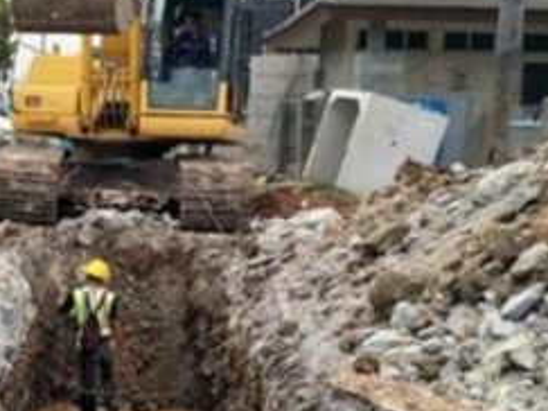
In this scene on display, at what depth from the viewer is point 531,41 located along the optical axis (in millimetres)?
21877

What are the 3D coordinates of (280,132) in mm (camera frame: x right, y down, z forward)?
(115, -1426, 23807)

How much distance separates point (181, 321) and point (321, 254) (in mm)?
2930

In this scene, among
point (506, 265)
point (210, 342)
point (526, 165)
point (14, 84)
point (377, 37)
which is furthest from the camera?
point (377, 37)

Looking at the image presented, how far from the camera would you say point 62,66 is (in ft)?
46.9

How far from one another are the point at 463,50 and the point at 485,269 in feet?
47.7

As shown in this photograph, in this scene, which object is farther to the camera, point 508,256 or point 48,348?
point 48,348

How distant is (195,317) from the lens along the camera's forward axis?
12.9 m

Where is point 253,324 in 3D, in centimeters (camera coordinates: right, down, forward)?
(-17, 96, 987)

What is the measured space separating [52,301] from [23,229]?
1.26 meters

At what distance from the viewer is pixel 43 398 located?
38.7ft

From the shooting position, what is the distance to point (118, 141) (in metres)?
14.4

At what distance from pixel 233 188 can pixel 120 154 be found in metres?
1.76

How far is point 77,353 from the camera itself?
12202 millimetres

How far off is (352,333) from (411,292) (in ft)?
1.47

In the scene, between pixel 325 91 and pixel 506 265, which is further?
pixel 325 91

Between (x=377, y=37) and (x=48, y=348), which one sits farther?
(x=377, y=37)

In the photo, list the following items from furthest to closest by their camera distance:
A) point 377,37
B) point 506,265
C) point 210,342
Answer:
point 377,37, point 210,342, point 506,265

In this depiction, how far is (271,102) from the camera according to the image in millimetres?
24498

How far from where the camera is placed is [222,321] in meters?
11.6

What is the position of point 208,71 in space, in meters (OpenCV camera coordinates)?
(-0.76, -1.54, 13.94)

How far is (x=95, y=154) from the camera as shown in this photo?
14.8m

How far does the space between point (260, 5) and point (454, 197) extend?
25.0 meters
